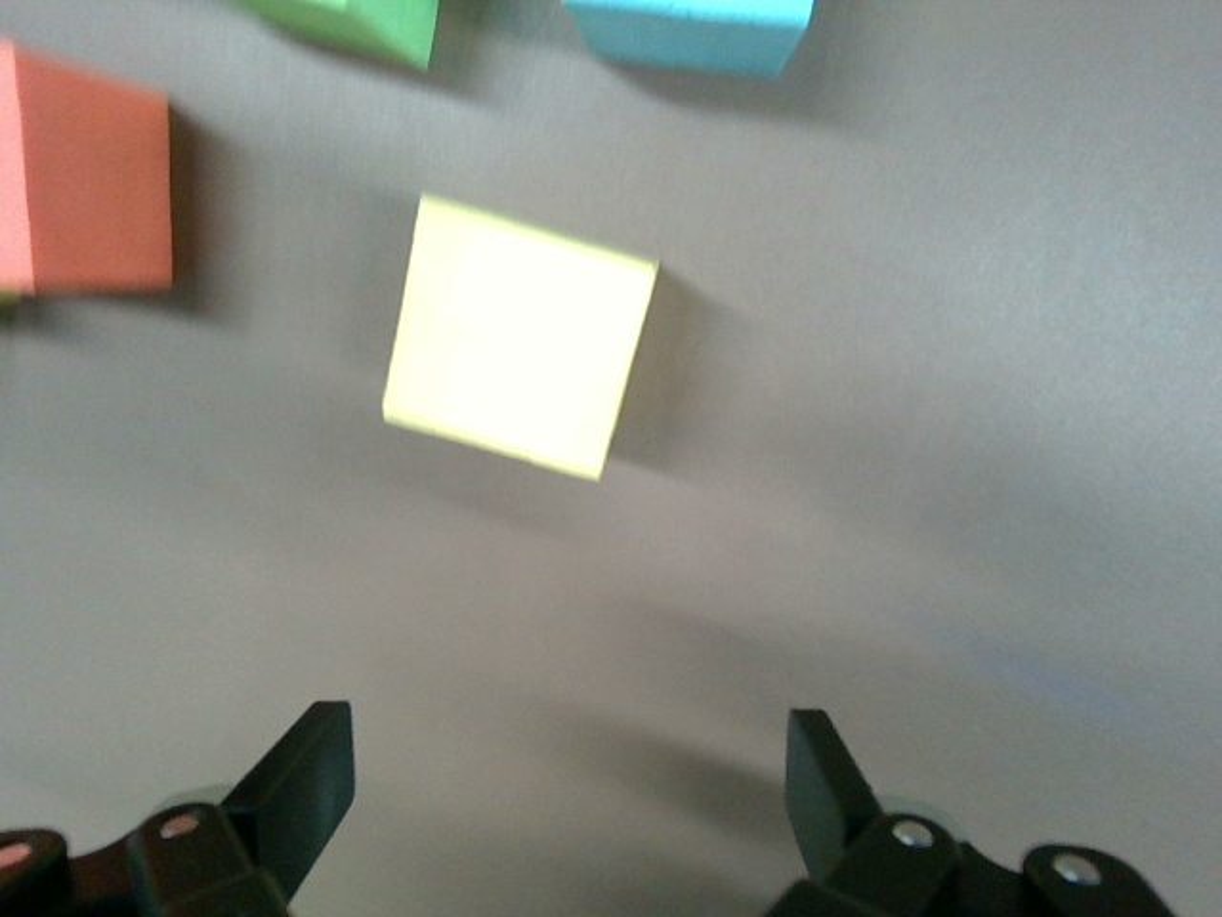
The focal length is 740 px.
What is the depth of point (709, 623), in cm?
28.2
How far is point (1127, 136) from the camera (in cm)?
22.3
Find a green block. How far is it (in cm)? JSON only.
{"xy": [396, 29], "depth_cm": 20.7}
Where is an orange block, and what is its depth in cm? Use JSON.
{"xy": [83, 134], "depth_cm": 21.6}
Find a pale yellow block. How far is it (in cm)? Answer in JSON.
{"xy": [524, 316], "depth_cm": 19.6}
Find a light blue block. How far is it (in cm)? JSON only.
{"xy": [736, 37], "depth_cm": 18.8}
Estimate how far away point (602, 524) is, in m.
0.275
